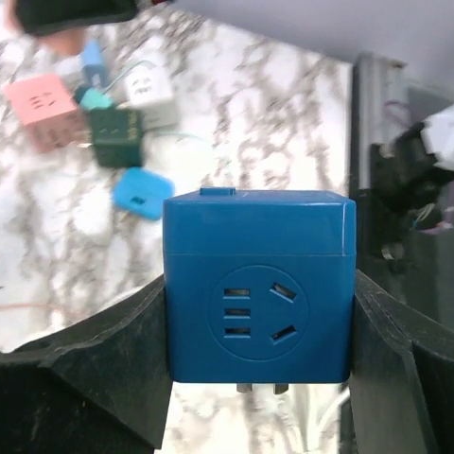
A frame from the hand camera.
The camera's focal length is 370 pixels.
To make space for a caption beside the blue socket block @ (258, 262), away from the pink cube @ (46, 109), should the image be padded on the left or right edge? right
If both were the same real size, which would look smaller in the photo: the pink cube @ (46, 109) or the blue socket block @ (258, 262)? the pink cube
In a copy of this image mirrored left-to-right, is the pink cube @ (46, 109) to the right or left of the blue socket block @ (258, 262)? right
